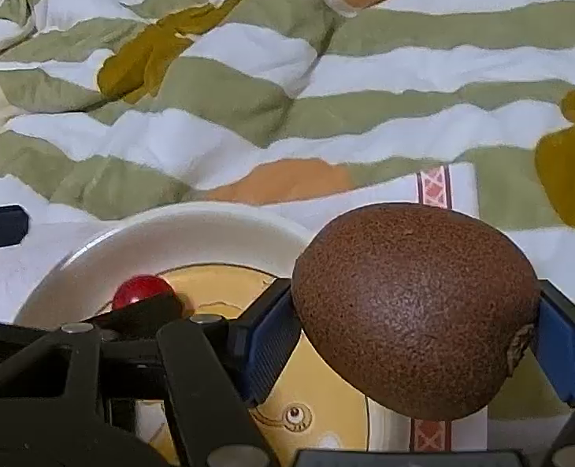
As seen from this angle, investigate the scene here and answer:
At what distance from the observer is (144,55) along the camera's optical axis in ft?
2.286

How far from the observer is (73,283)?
0.289 metres

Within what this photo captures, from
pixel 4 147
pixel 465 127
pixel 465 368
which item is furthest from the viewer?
pixel 4 147

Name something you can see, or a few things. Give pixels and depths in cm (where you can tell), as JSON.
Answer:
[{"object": "tomato", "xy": [139, 290]}, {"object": "brown kiwi", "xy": [417, 305], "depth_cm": 11.1}, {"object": "plate", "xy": [180, 231], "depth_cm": 28.5}]

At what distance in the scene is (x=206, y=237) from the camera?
0.283 metres

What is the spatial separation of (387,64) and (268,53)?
0.132 meters

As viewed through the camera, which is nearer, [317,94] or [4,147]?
[317,94]

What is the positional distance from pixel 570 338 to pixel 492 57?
535 mm

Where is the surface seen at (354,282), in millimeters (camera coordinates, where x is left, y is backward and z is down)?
(-13, -118, 10)

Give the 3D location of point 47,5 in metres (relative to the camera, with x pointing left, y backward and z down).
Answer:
(0.402, -0.845, -0.345)

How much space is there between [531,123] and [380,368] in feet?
1.304

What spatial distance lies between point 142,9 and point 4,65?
23.1cm

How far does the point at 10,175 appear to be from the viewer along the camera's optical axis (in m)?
0.678

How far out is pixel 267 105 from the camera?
0.606m

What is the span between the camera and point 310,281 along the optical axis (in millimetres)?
126

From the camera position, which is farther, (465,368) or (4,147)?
(4,147)

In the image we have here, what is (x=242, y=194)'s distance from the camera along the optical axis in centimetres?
51.8

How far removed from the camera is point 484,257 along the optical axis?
0.379 ft
